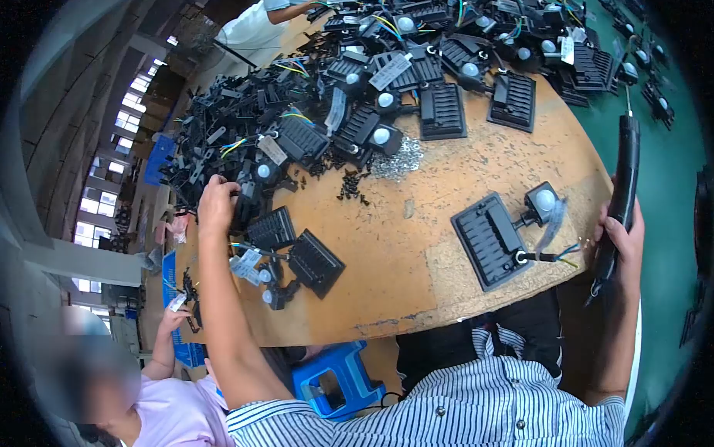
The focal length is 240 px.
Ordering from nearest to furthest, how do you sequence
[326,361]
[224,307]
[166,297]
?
[224,307], [326,361], [166,297]

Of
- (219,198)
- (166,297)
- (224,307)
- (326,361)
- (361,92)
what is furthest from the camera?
(166,297)

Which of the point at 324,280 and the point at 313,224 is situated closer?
the point at 324,280

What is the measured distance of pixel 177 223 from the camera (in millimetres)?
717

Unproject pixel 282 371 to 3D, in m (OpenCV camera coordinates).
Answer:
(-0.248, 0.501, 0.663)

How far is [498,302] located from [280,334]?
1.249 ft

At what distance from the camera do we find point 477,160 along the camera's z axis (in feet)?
0.979

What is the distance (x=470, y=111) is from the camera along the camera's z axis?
1.024ft

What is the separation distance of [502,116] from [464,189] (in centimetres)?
12.7

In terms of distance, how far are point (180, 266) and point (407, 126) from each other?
36.54 inches

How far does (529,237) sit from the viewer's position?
247mm

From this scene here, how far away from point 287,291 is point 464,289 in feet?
0.924

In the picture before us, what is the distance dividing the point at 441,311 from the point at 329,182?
11.08 inches

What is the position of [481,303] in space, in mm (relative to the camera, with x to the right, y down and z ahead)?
(160, 102, 263)

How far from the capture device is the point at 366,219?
0.370 meters

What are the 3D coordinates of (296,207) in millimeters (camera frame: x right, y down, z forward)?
(-118, -32, 455)

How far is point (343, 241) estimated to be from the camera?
38.4 centimetres

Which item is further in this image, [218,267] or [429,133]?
[429,133]

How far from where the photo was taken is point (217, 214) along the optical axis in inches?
12.87

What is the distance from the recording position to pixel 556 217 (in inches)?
7.04

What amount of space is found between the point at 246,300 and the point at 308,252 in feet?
0.739

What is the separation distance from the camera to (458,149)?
31.6cm
